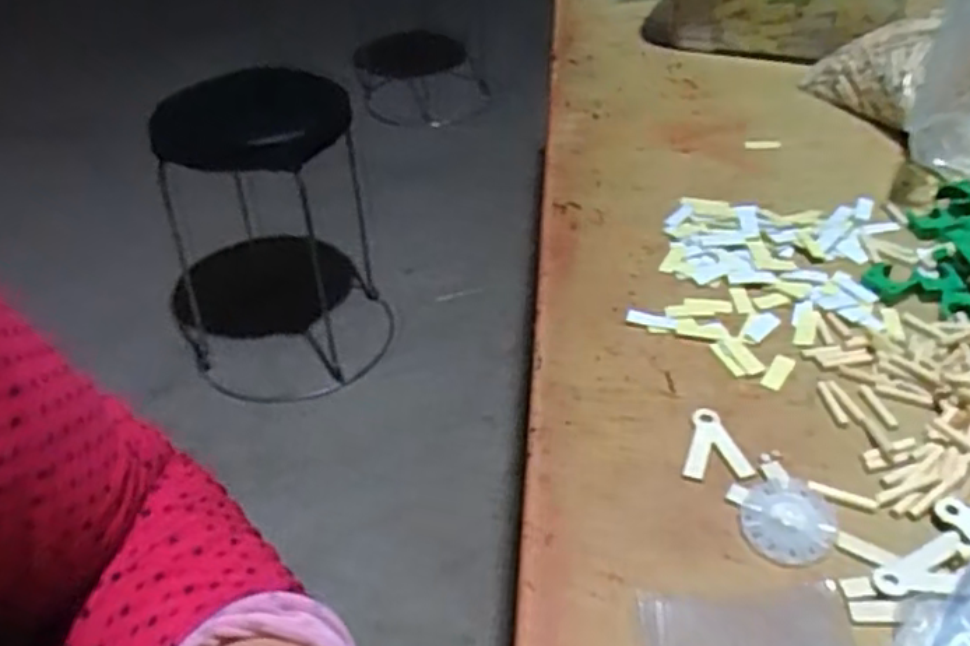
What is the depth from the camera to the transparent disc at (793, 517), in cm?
37.9
